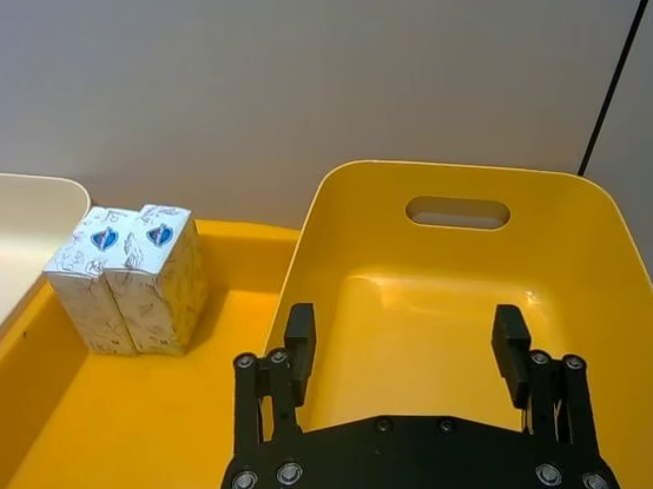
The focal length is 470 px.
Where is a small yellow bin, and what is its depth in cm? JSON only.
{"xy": [404, 292], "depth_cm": 40.0}
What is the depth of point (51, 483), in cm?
28.8
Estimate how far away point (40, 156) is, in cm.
37.4
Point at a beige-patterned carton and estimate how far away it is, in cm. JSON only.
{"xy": [156, 277], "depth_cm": 28.5}
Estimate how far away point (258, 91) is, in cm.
31.2
